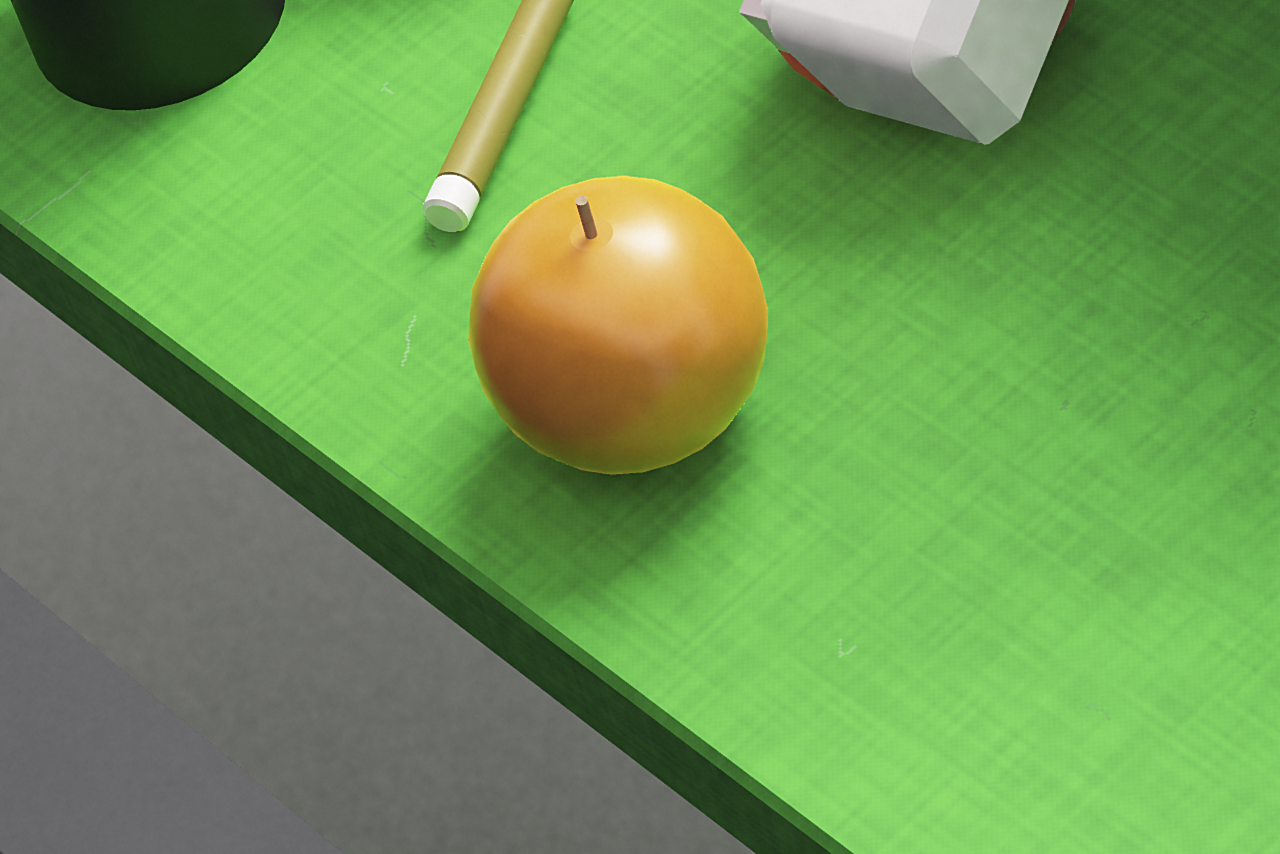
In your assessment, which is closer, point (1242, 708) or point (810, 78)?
point (1242, 708)

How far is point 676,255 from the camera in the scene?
0.890m

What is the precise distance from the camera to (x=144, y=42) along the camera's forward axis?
1001 millimetres

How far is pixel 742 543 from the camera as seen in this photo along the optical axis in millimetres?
908

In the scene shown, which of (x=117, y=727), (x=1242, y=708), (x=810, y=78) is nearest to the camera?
(x=117, y=727)

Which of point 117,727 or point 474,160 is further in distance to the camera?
point 474,160

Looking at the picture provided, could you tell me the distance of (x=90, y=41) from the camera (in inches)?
39.45

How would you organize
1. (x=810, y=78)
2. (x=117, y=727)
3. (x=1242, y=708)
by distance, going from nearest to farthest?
(x=117, y=727), (x=1242, y=708), (x=810, y=78)

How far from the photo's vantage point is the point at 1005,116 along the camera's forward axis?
2.015ft

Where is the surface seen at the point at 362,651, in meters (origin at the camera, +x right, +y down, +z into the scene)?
(-0.125, 0.101, 2.043)

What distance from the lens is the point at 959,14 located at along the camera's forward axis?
59.6 centimetres

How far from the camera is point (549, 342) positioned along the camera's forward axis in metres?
0.887

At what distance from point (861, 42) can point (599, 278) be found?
291mm

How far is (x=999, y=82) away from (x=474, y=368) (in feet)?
1.161

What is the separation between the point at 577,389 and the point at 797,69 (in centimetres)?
10.7

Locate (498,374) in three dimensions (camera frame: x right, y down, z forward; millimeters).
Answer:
(-28, -10, 898)

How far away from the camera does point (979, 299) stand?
0.937 meters

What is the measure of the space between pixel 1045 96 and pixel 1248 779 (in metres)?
0.184

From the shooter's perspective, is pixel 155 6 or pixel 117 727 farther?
pixel 155 6

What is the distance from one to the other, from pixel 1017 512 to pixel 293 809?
1129 millimetres

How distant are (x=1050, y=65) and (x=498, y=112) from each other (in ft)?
0.393

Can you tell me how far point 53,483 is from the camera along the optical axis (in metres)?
2.142

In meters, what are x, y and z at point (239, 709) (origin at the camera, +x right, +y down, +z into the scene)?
(-0.180, 0.127, 2.036)
